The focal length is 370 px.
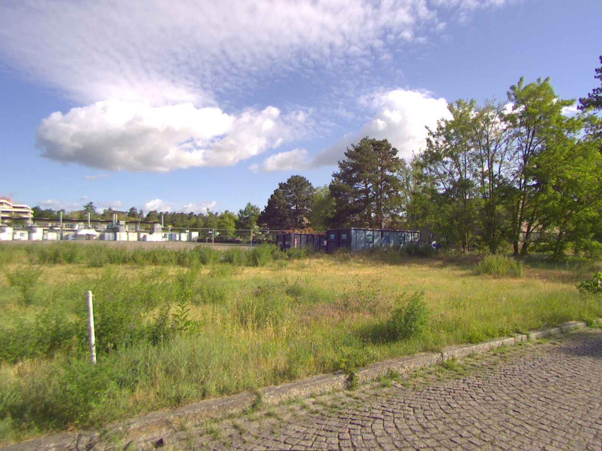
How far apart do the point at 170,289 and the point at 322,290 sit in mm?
3474

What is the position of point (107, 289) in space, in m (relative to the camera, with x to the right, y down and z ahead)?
(-3.35, 1.06, 6.36)

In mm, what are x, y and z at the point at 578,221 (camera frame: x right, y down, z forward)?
(12787, -190, 17194)

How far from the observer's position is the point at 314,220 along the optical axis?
78427 mm

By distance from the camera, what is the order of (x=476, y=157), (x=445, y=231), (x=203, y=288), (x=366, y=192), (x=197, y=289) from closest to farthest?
(x=203, y=288), (x=197, y=289), (x=445, y=231), (x=476, y=157), (x=366, y=192)

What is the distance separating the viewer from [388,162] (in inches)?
2550

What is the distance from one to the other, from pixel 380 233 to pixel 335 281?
44.4ft

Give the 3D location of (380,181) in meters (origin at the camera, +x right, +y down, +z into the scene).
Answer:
(13.57, -7.18, 63.32)

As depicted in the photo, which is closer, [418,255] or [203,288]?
[203,288]

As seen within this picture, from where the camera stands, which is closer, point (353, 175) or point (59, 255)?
point (59, 255)

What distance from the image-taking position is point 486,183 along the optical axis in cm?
2357

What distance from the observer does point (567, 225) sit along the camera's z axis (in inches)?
731

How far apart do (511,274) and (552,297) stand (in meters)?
6.70

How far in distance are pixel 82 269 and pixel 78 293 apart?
5970 mm

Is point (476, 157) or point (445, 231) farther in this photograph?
point (476, 157)

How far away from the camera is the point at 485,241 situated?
2216 centimetres

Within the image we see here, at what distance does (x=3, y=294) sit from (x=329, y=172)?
60071 mm

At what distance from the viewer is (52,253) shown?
15.4 m

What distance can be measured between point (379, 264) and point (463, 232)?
11.2 m

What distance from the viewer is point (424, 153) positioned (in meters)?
23.4

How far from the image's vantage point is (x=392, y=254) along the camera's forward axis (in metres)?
18.8

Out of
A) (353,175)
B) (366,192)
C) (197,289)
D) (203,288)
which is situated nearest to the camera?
(203,288)

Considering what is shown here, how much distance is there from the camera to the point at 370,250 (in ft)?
70.5
